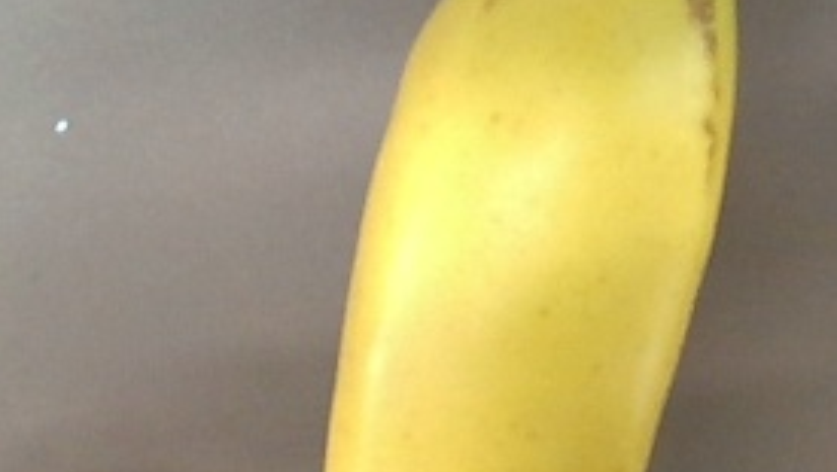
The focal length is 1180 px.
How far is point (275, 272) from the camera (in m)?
0.226
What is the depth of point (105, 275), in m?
0.229
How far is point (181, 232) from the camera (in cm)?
22.4
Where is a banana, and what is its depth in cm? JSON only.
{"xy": [543, 205], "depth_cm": 11.3}
